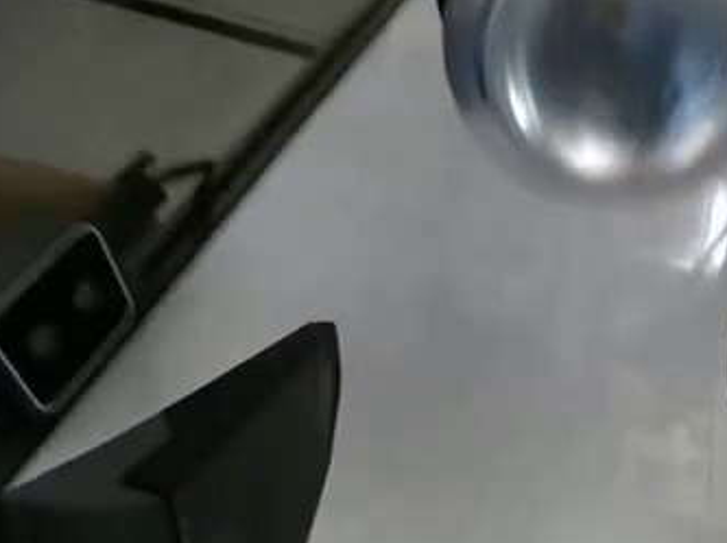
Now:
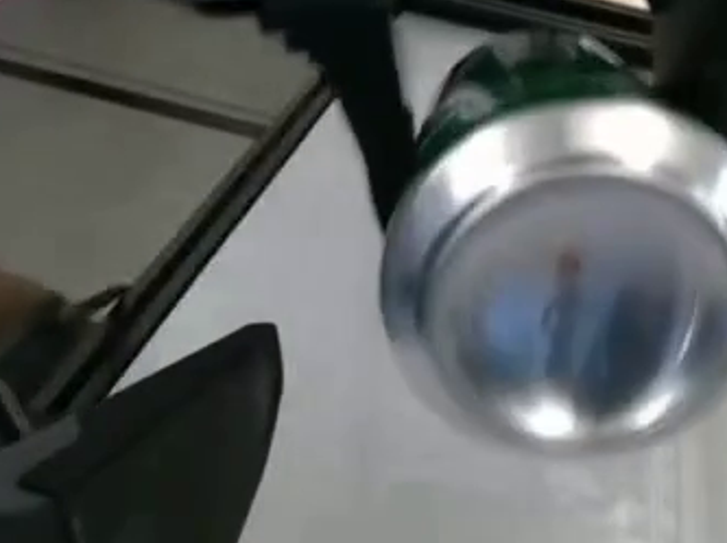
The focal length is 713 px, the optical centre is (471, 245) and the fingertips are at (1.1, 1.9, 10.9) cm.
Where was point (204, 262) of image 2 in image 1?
[276, 151]
